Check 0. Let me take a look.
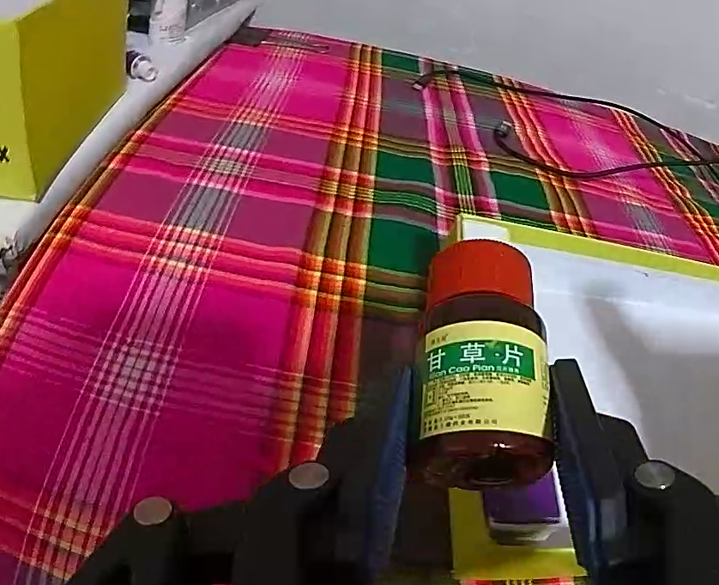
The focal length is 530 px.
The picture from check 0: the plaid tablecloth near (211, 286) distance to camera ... 0.225 m
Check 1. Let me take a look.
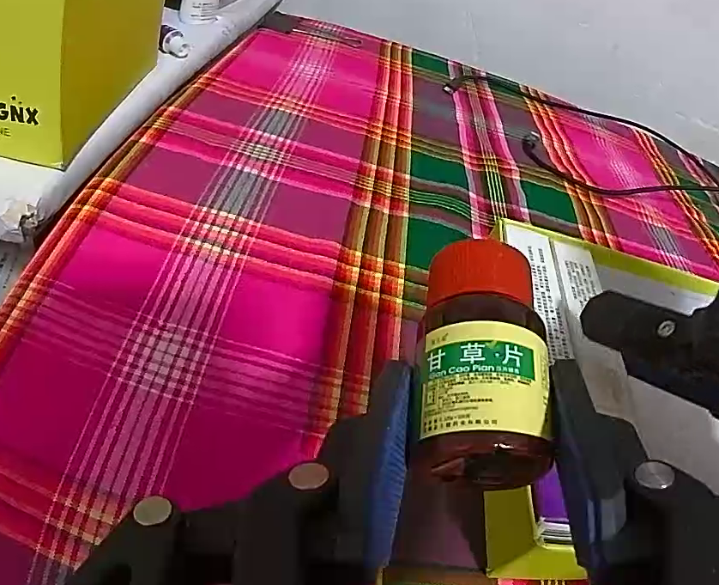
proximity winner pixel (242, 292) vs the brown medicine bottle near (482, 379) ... The brown medicine bottle near (482, 379)
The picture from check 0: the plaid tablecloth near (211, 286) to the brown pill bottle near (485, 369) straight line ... 0.151 m
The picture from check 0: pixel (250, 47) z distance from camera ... 0.436 m
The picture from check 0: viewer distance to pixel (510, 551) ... 0.130 m
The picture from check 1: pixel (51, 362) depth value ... 0.165 m
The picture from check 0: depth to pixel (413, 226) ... 0.277 m
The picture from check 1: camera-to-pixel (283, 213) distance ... 0.250 m
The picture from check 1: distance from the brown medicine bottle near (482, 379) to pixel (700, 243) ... 0.344 m
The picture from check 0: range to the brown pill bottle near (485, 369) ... 0.104 m
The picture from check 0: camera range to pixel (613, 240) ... 0.303 m
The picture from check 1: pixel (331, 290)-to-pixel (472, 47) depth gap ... 0.371 m
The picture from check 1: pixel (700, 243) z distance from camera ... 0.346 m
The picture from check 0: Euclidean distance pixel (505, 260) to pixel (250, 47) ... 0.402 m
